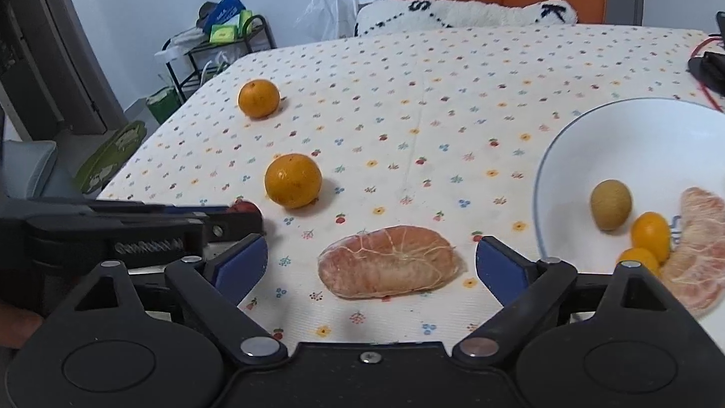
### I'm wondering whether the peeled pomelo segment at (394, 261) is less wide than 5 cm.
Yes

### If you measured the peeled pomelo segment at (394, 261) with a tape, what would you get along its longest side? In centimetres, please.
7.4 cm

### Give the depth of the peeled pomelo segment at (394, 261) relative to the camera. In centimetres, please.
18.8 cm

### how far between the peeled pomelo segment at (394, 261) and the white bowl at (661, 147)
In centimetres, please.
19.2 cm

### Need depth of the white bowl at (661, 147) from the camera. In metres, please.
0.196 m

